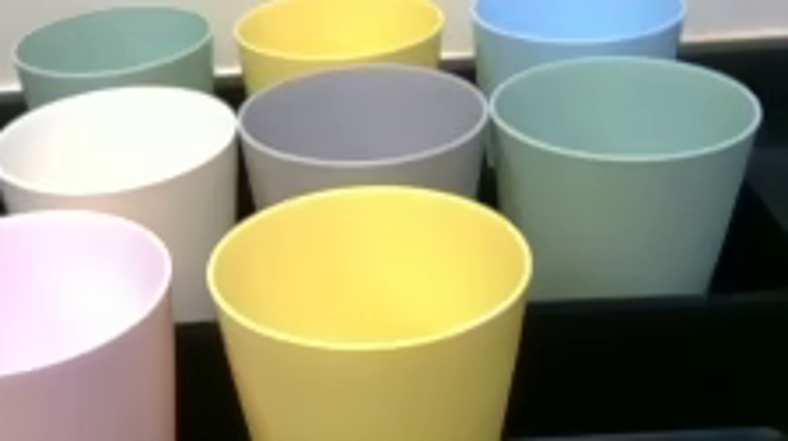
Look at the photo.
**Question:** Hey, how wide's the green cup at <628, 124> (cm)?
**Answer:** 6.8

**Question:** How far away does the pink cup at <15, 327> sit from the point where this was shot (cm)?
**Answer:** 29.3

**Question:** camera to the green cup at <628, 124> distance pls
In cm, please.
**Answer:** 35.9

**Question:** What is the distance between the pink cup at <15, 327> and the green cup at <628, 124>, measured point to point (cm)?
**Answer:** 20.2

